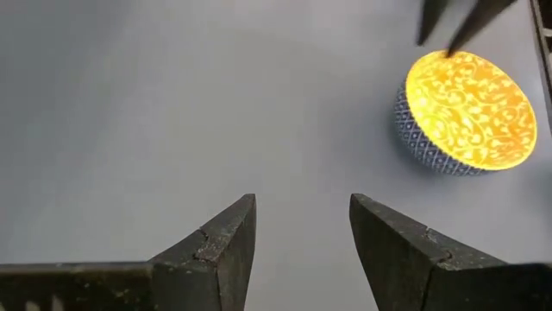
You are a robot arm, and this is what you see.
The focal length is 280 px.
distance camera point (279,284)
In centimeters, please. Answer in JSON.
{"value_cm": 24.6}
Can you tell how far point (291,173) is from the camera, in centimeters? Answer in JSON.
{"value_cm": 28.6}
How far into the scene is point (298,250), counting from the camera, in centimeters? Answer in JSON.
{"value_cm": 26.3}
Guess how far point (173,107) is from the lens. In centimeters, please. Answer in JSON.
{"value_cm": 28.8}
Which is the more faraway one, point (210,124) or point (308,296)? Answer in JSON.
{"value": "point (210,124)"}
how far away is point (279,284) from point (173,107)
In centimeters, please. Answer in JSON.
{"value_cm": 20.2}
